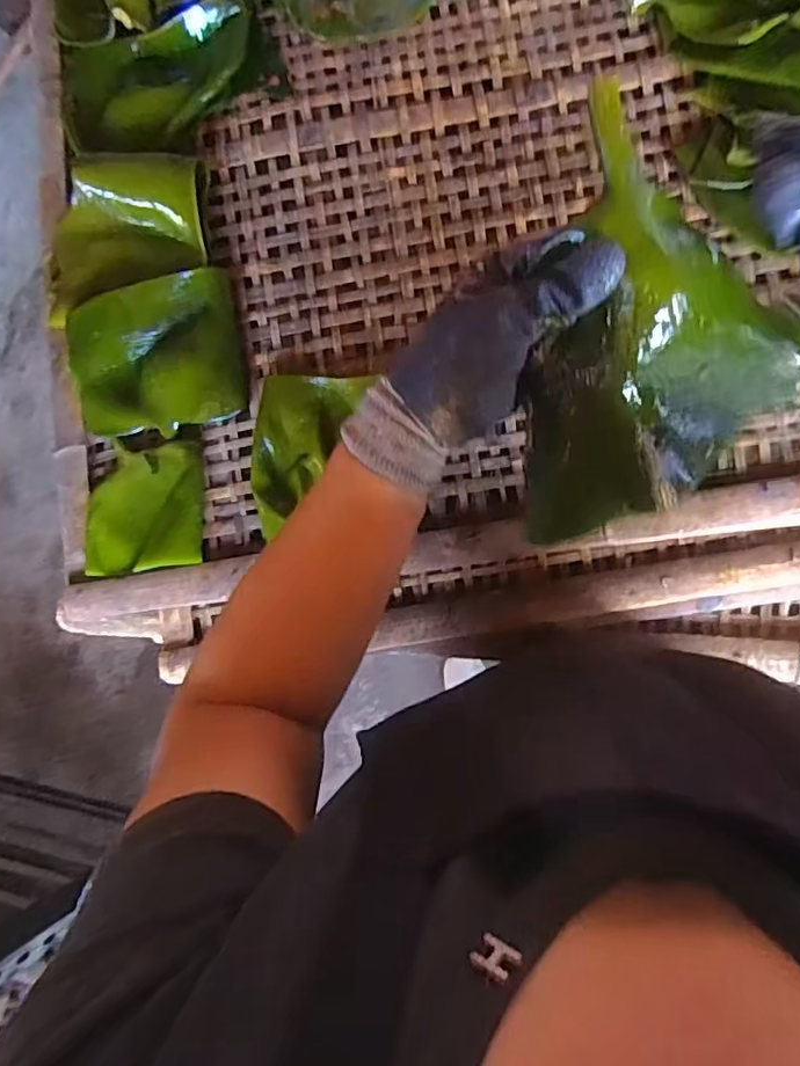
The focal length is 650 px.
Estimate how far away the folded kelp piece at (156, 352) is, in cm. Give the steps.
Edge pixels: (70, 374), (244, 338)
Actual size: about 15.8 cm
Size in the image = sqrt((244 - 70)^2 + (374 - 338)^2) = 178 px
Distance = focal length * actual size / size in the image = 650 * 15.8 / 178 = 57.7 cm
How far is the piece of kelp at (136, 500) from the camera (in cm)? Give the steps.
Edge pixels: (143, 450), (143, 572)
Actual size: about 11.2 cm
Size in the image = 572 - 450 = 122 px
Distance = focal length * actual size / size in the image = 650 * 11.2 / 122 = 59.7 cm
